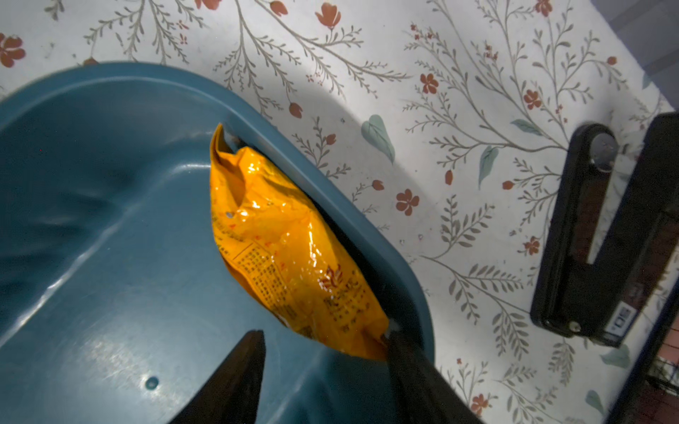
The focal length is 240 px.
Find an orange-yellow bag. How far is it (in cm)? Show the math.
Position in the image: (288, 261)
Opposite edges: (210, 152), (355, 355)
Size in pixels = √((355 - 210)² + (355 - 152)²) = 249 px
True size ≈ 9.4 cm
Distance = focal length × true size / size in pixels = 240 × 9.4 / 249 = 9.1 cm
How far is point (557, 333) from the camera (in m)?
0.176
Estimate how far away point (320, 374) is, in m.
0.138
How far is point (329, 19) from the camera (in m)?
0.156
